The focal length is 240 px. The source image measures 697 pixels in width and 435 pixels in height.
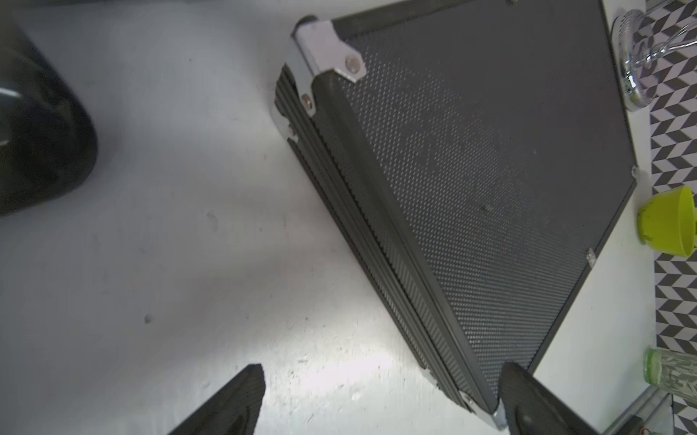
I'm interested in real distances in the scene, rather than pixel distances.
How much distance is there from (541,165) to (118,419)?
0.847 ft

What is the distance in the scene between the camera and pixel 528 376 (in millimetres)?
79

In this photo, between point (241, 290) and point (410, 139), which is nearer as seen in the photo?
point (410, 139)

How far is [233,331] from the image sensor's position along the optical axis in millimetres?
127

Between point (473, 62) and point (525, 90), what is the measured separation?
49 millimetres

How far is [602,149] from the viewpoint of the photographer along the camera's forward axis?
206 mm

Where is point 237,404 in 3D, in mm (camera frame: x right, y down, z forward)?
(-36, 52, 73)

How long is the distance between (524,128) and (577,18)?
11.7cm

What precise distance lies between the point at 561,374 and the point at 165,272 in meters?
0.39

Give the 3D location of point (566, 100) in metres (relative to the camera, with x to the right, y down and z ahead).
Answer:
(0.151, -0.083, 0.176)

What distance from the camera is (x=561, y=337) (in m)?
0.28

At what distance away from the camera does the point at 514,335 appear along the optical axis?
0.473ft

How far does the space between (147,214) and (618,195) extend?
354 mm

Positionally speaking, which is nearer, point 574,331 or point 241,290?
point 241,290

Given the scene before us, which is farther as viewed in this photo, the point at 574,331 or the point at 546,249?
the point at 574,331

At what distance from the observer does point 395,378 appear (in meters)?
0.18

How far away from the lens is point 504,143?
140mm

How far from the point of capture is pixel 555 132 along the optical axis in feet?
0.55

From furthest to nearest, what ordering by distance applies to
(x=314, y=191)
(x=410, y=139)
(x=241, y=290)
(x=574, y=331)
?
(x=574, y=331) > (x=314, y=191) > (x=241, y=290) > (x=410, y=139)

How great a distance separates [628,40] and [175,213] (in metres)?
0.60

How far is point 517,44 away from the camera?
0.15 meters

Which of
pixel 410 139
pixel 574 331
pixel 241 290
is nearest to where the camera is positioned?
pixel 410 139

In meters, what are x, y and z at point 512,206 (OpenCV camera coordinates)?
(0.092, -0.009, 0.144)
